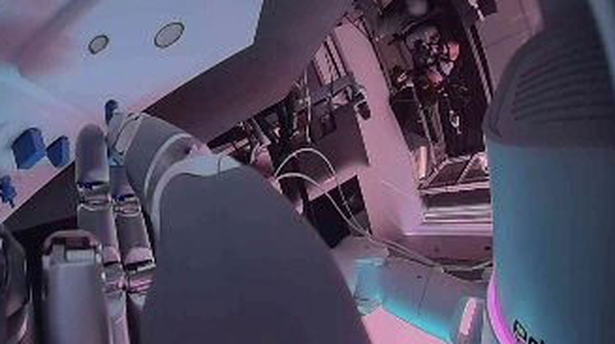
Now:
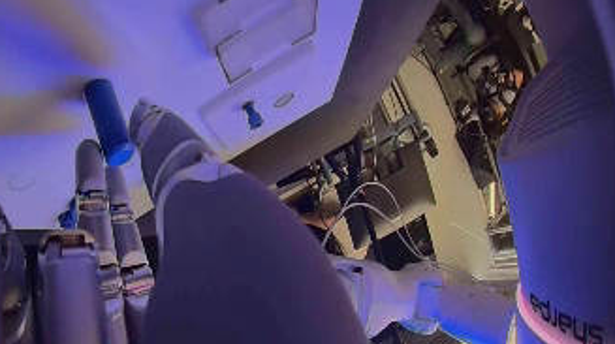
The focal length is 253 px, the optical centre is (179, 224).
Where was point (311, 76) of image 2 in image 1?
out of view
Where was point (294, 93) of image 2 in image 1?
[185, 23]
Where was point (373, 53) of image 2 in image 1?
out of view
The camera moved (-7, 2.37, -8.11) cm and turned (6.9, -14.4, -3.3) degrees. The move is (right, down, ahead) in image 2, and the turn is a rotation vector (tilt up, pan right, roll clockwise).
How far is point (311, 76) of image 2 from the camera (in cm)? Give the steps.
Same point in image 1: out of view, so can't triangulate
Estimated depth ≈ 22.1 cm
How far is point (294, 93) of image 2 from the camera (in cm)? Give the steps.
Same point in image 1: (185, 23)
Lens distortion: too large to triangulate
Estimated depth ≈ 23.6 cm
